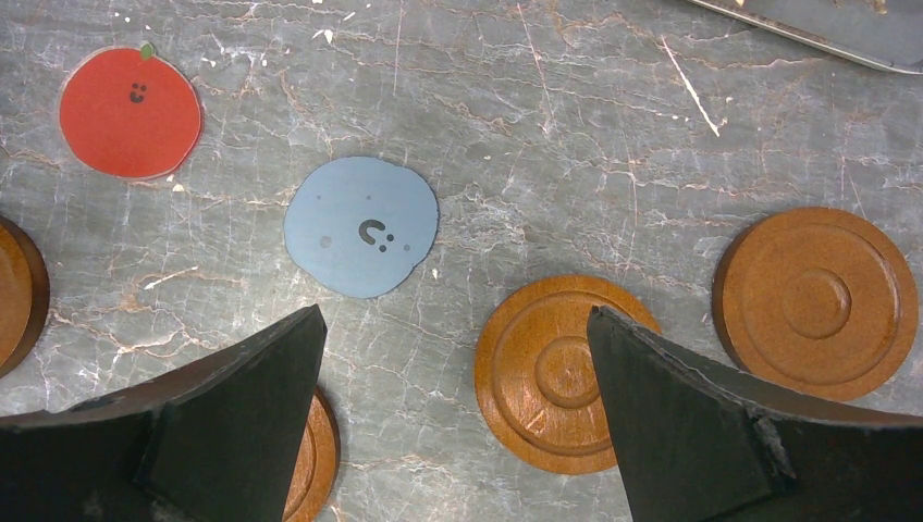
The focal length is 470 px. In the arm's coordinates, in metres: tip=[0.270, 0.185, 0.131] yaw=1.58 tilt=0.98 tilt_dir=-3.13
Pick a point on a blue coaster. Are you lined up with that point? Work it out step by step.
Blue coaster: at (360, 223)
Spot straight below the gripper: (458, 311)
Offset right in the image ≈ -0.057 m
Offset up in the image ≈ 0.052 m
Image right, in the arm's axes = (cos(yaw), sin(yaw)) = (cos(1.58), sin(1.58)) = (-0.009, 1.000)
Image up, in the arm's axes = (-sin(yaw), cos(yaw)) = (-1.000, -0.009)
Move = offset right * image right + offset up * image up = -0.057 * (-0.009, 1.000) + 0.052 * (-1.000, -0.009) = (-0.051, -0.057) m
Target = tip + move = (0.270, 0.185) + (-0.051, -0.057) = (0.219, 0.128) m
Length of the move = sqrt((-0.051)^2 + (-0.057)^2) = 0.076 m
Lined up (within 0.02 m)? 0.076 >= 0.02, so no
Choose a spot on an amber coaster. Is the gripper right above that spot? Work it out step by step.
Amber coaster: at (318, 451)
Spot straight below the gripper: (458, 311)
Offset right in the image ≈ -0.077 m
Offset up in the image ≈ -0.077 m
Image right, in the arm's axes = (cos(yaw), sin(yaw)) = (cos(1.58), sin(1.58)) = (-0.009, 1.000)
Image up, in the arm's axes = (-sin(yaw), cos(yaw)) = (-1.000, -0.009)
Move = offset right * image right + offset up * image up = -0.077 * (-0.009, 1.000) + (-0.077) * (-1.000, -0.009) = (0.078, -0.076) m
Target = tip + move = (0.270, 0.185) + (0.078, -0.076) = (0.348, 0.109) m
Length of the move = sqrt(0.078^2 + (-0.076)^2) = 0.109 m
Lined up (within 0.02 m)? 0.109 >= 0.02, so no
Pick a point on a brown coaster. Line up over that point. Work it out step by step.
Brown coaster: at (540, 402)
Spot straight below the gripper: (458, 311)
Offset right in the image ≈ 0.047 m
Offset up in the image ≈ -0.050 m
Image right, in the arm's axes = (cos(yaw), sin(yaw)) = (cos(1.58), sin(1.58)) = (-0.009, 1.000)
Image up, in the arm's axes = (-sin(yaw), cos(yaw)) = (-1.000, -0.009)
Move = offset right * image right + offset up * image up = 0.047 * (-0.009, 1.000) + (-0.050) * (-1.000, -0.009) = (0.050, 0.047) m
Target = tip + move = (0.270, 0.185) + (0.050, 0.047) = (0.320, 0.232) m
Length of the move = sqrt(0.050^2 + 0.047^2) = 0.069 m
Lined up before the move (within 0.02 m)? 0.069 >= 0.02, so no
